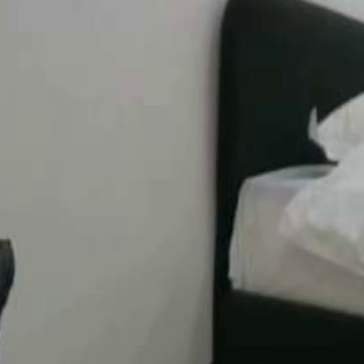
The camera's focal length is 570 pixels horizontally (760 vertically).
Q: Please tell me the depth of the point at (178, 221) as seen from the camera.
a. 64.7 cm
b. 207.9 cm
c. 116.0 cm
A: c
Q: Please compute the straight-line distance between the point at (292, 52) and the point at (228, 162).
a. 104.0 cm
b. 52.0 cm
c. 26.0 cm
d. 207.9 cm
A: c
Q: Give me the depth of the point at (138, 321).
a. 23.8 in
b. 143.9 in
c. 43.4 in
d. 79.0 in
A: c
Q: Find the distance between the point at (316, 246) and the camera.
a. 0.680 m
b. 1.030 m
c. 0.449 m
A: b
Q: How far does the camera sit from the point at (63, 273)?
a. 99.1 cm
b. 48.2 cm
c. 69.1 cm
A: a
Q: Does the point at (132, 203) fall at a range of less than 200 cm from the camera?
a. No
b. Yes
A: b
